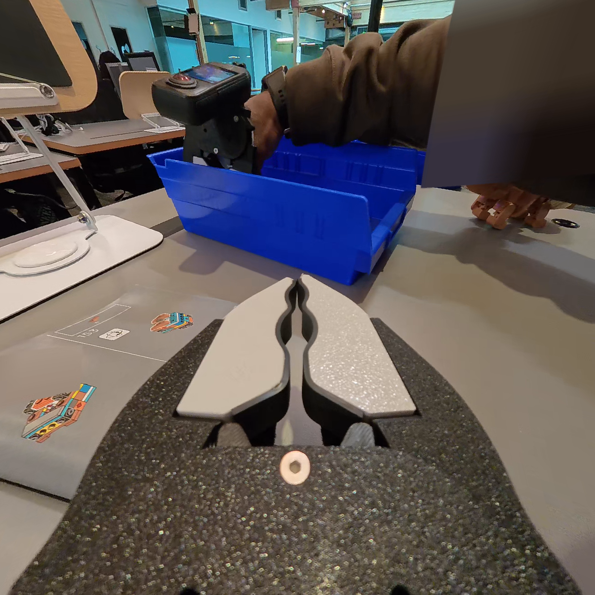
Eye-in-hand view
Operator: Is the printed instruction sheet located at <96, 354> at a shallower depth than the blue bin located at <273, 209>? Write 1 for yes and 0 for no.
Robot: 1
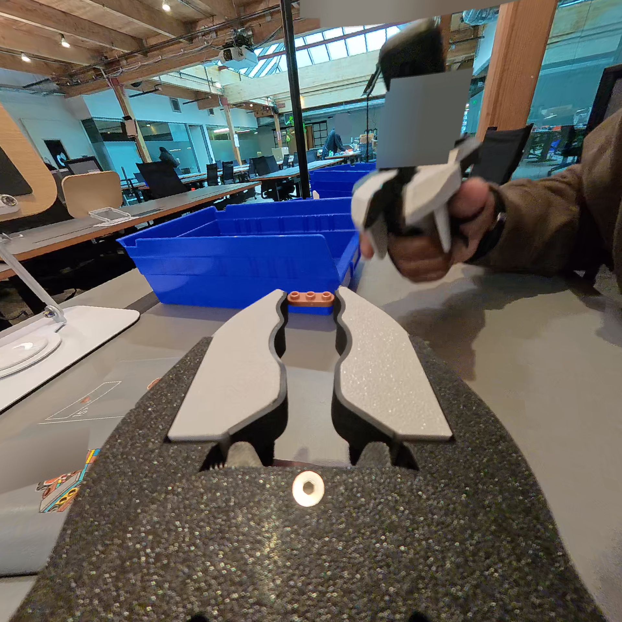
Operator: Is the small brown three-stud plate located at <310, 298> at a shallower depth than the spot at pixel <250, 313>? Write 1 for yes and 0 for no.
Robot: 0
